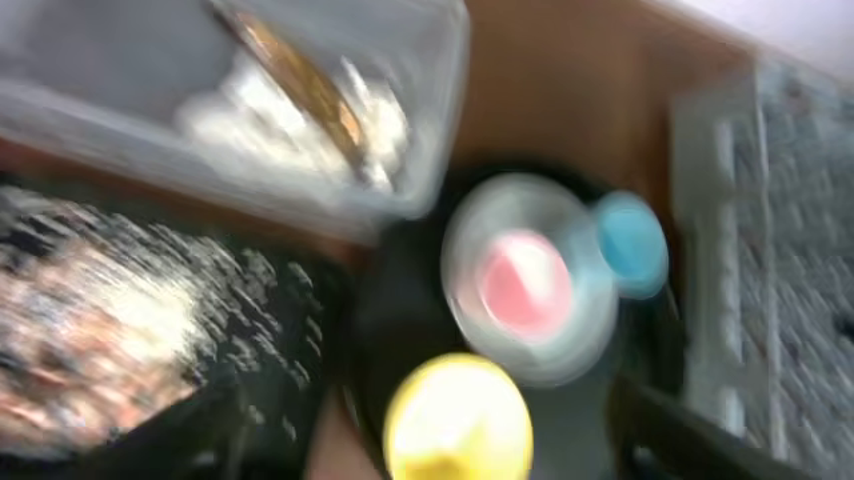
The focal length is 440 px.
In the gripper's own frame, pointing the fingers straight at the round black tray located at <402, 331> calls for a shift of 1 in left and 7 in down.
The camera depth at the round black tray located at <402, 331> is 15 in.
